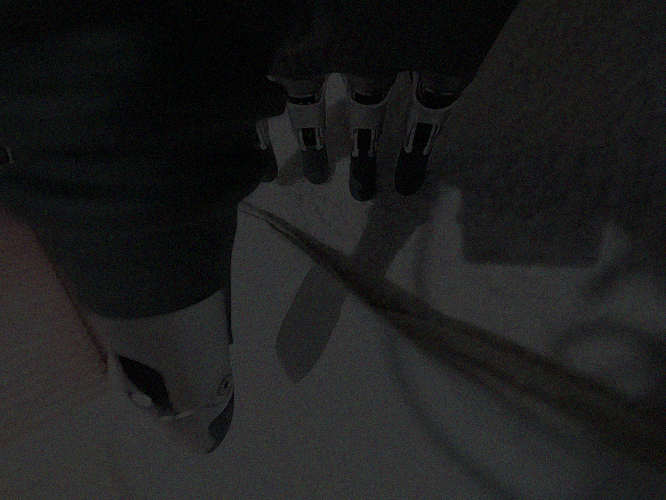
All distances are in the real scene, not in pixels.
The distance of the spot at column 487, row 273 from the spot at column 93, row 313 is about 5.5 inches.
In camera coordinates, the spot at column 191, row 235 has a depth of 2.3 inches.
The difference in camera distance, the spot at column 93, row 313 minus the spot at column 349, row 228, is -5.0 inches.
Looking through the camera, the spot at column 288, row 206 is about 8.6 inches away.
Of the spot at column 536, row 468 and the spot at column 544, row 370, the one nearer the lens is the spot at column 536, row 468.
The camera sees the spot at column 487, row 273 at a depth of 5.6 inches.
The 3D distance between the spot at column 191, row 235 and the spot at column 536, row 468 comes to 5.0 inches.
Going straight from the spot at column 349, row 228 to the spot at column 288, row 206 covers 2.0 inches.
